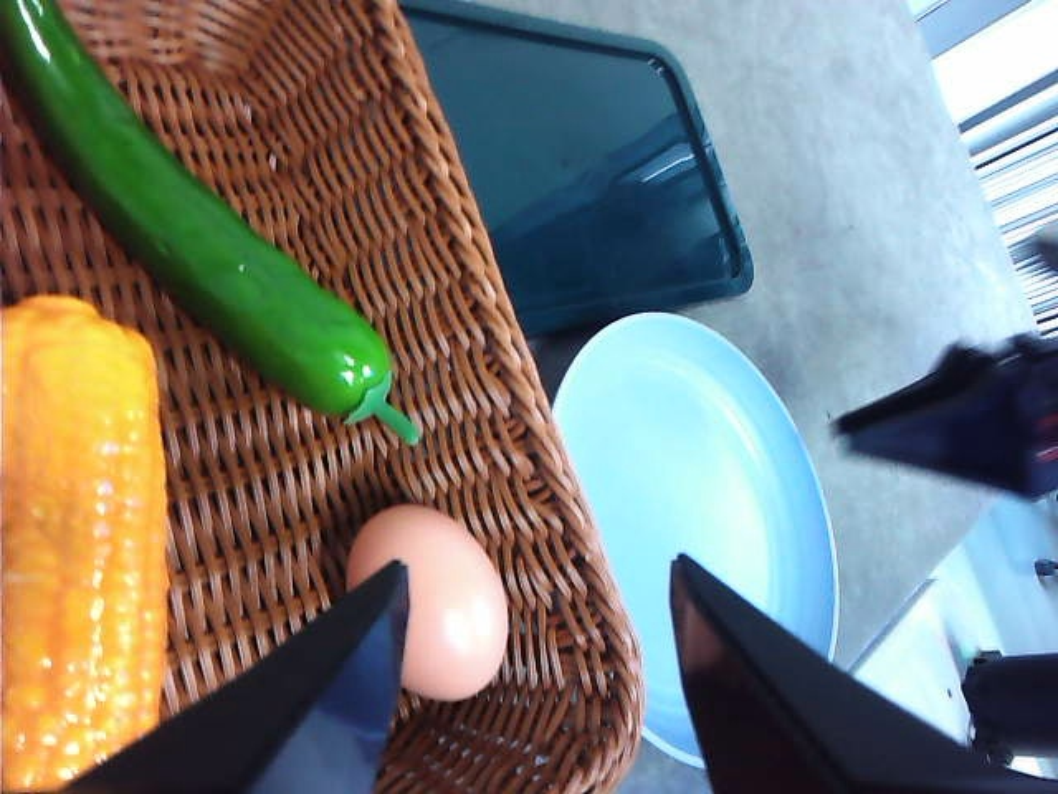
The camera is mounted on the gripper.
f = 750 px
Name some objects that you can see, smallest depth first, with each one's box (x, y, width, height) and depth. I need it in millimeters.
- yellow corn cob: [0, 296, 167, 495]; 155 mm
- pink egg: [347, 505, 161, 196]; 217 mm
- green chili pepper: [0, 0, 420, 443]; 220 mm
- brown wicker basket: [0, 0, 643, 792]; 263 mm
- light blue plate: [554, 314, 284, 452]; 384 mm
- dark green tray: [402, 0, 350, 337]; 402 mm

